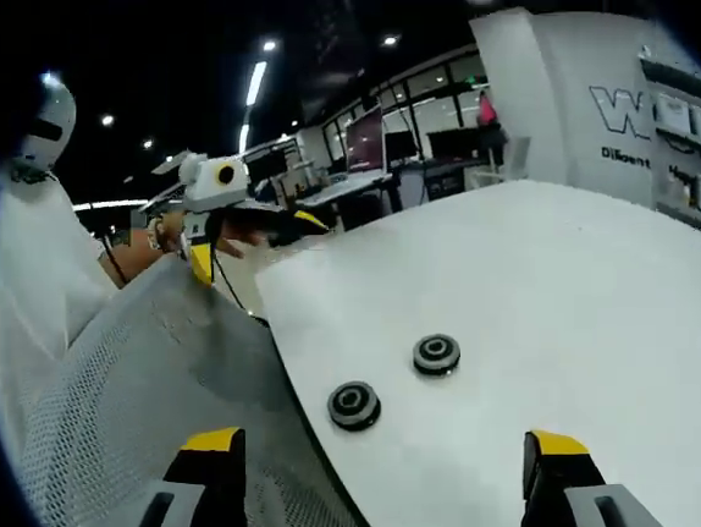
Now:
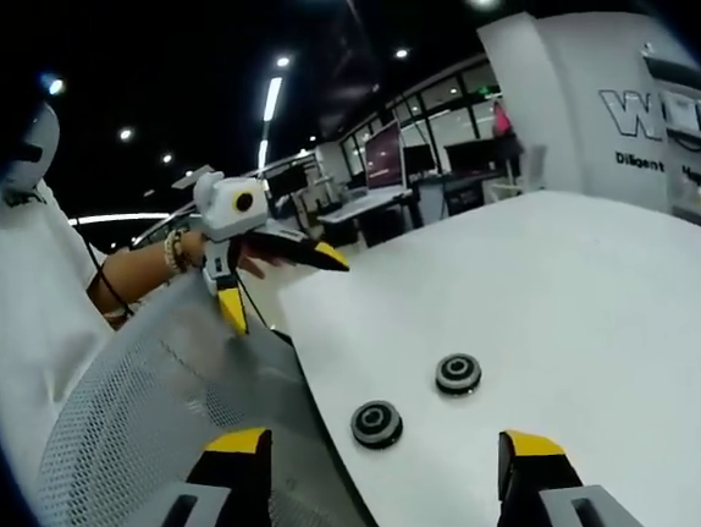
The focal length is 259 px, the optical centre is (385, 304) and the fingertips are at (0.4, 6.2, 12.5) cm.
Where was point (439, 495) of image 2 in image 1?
[420, 482]
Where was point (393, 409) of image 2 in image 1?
[371, 389]
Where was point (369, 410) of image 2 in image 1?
[346, 391]
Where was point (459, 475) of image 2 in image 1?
[441, 459]
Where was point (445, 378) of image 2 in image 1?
[423, 358]
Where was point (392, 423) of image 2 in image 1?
[370, 404]
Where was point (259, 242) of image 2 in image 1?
[238, 216]
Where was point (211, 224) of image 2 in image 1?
[194, 196]
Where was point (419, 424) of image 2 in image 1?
[397, 404]
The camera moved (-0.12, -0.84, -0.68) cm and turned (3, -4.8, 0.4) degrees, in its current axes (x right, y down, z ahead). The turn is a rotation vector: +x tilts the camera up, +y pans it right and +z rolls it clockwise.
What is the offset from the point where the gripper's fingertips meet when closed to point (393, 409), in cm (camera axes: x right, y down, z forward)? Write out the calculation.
Match in image 1: (371, 389)
Lens distortion: small
Without the rotation = (371, 389) rotated by (-3, 4.8, -0.4) degrees = (393, 404)
Shift in y = 404 − 409 = -5 px, too small to triangulate
Estimated depth ≈ 20.8 cm
Right of the camera ≈ 0.7 cm
Down from the camera ≈ 8.9 cm
From the fingertips = (right, down, depth) − fingertips = (0.7, 8.9, 20.8) − (0.4, 6.2, 12.5) = (0.3, 2.7, 8.3) cm
Would closing now pinch that exact spot? no
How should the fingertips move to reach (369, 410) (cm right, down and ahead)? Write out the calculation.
Match in image 1: (346, 391)
Lens distortion: small
Without the rotation = (346, 391) rotated by (-3, 4.8, -0.4) degrees = (368, 406)
Shift in y = 406 − 410 = -4 px, too small to triangulate
Estimated depth ≈ 21.0 cm
Right of the camera ≈ -1.4 cm
Down from the camera ≈ 9.1 cm
From the fingertips = (right, down, depth) − fingertips = (-1.4, 9.1, 21.0) − (0.4, 6.2, 12.5) = (-1.8, 2.9, 8.5) cm
Would closing now pinch that exact spot? no
